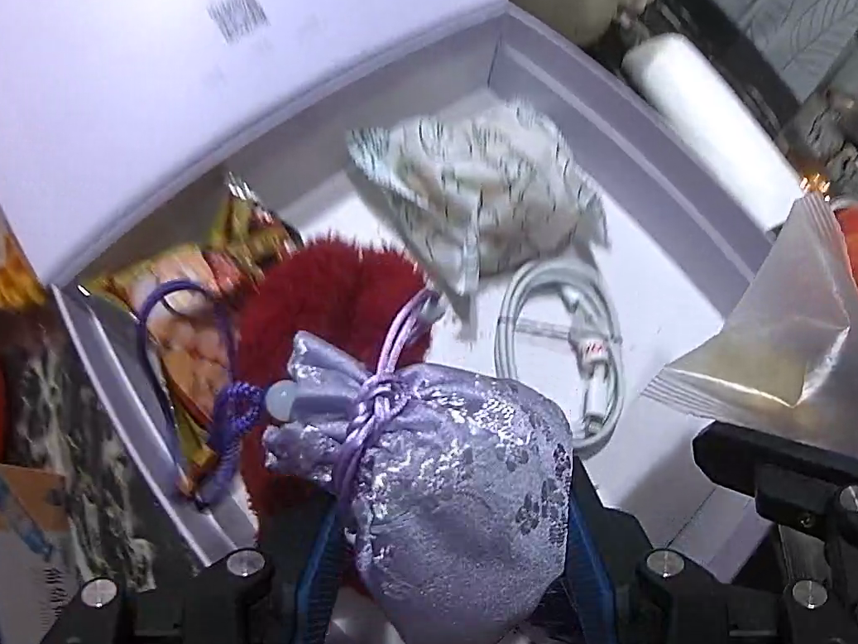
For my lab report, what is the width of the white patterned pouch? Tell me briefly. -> Around 0.075 m, I'd say.
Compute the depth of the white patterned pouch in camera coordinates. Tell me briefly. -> 0.177 m.
